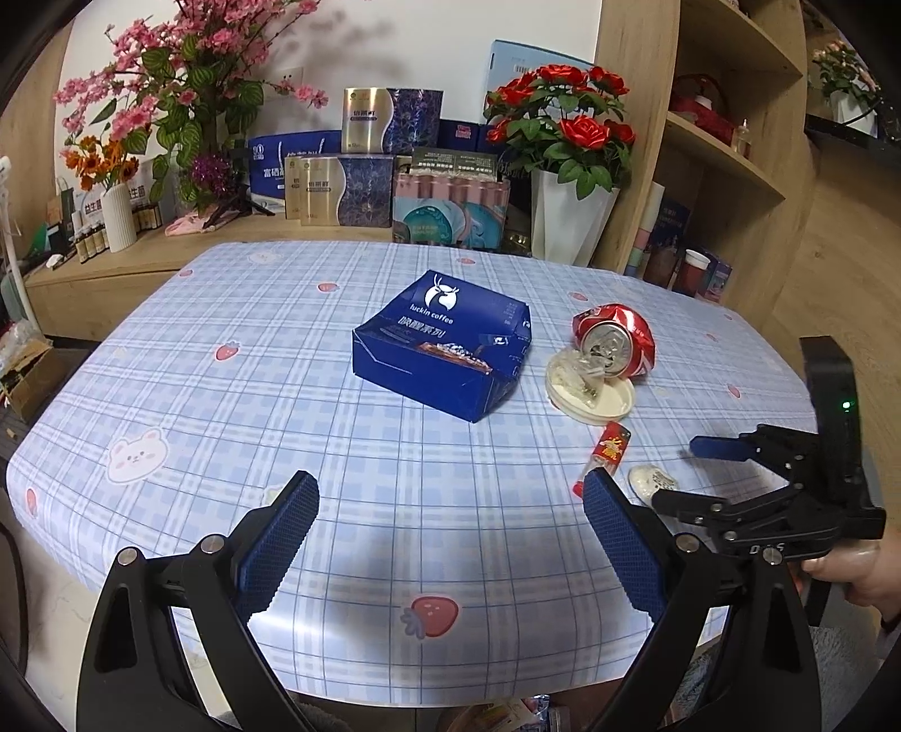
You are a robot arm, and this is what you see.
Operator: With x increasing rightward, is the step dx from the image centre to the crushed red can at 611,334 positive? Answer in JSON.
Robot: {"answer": "yes"}
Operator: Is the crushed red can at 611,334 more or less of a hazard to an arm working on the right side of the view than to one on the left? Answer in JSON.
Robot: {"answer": "more"}
